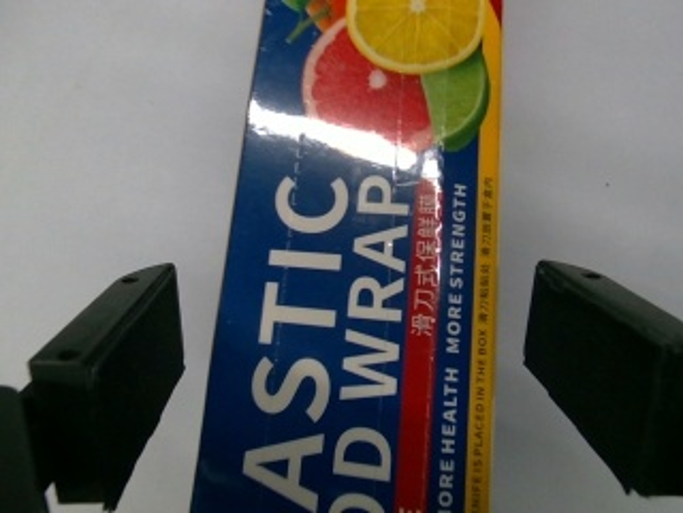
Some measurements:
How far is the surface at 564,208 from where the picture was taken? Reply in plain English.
The camera sees the surface at 564,208 at a depth of 0.154m.
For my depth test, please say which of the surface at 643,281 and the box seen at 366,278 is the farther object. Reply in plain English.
From the camera's viewpoint, the farther of the surface at 643,281 and the box seen at 366,278 is the surface at 643,281.
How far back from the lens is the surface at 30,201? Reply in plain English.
Looking through the camera, the surface at 30,201 is about 0.153m away.
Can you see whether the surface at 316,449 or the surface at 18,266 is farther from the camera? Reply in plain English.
Of the surface at 316,449 and the surface at 18,266, the one sitting further away is the surface at 18,266.
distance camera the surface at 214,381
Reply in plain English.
The surface at 214,381 appears at a camera distance of 0.087m.
